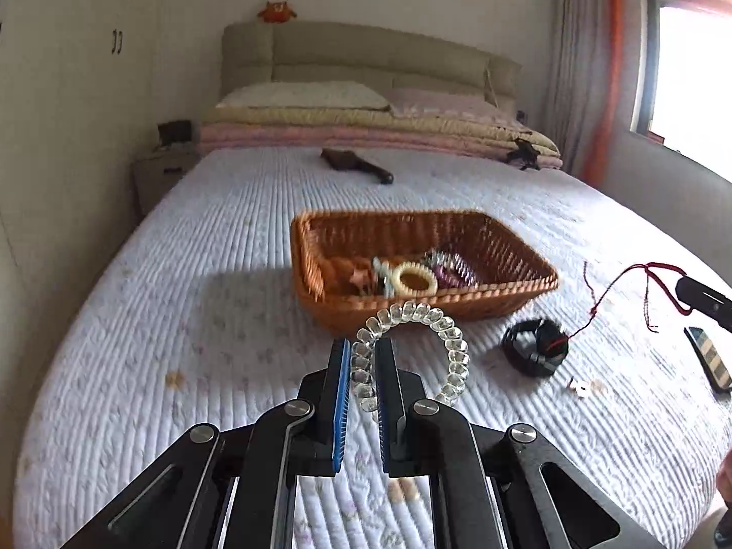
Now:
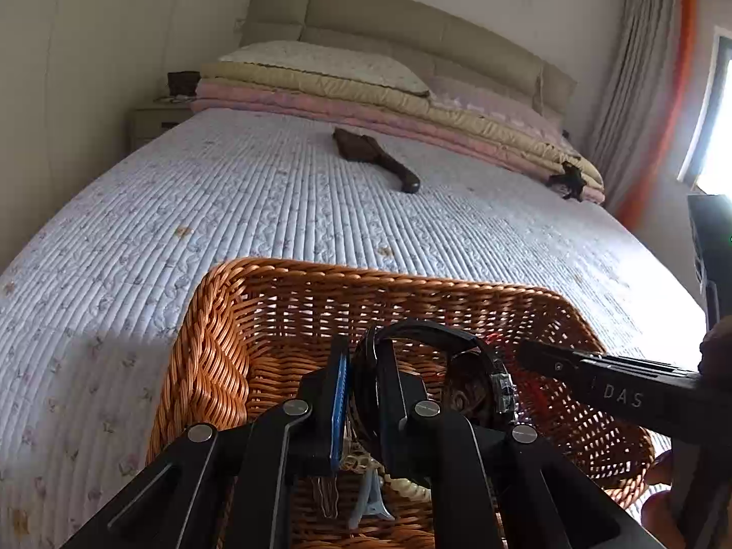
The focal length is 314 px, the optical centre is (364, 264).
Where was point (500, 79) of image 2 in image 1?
[452, 79]
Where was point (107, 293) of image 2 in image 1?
[214, 256]
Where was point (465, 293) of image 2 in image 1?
[422, 215]
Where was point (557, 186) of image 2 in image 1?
[514, 161]
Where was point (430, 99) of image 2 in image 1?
[392, 112]
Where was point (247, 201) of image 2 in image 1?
[281, 202]
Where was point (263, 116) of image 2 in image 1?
[262, 149]
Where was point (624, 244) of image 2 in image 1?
[579, 194]
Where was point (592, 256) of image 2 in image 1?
[539, 204]
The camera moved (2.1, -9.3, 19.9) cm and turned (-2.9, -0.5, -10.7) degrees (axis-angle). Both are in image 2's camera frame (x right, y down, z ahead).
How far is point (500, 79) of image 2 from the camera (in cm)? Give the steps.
In image 1: (452, 79)
Lens distortion: too large to triangulate
Estimated depth ≈ 135.9 cm
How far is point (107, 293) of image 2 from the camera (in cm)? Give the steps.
In image 1: (214, 256)
Lens distortion: too large to triangulate
Estimated depth ≈ 19.7 cm
